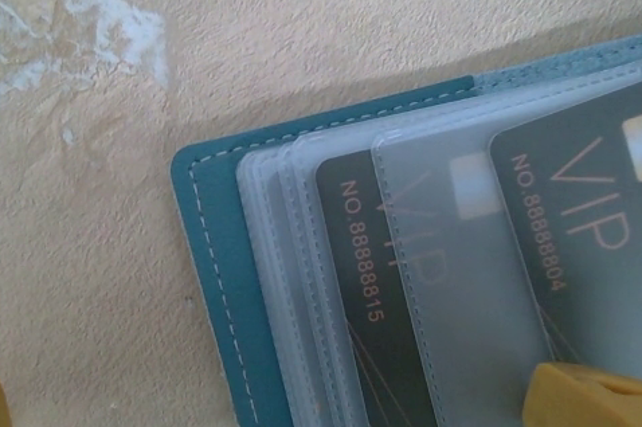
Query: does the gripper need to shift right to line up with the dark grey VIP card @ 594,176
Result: Yep
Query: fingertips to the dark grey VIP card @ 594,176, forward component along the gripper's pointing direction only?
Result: Approx. 0.014 m
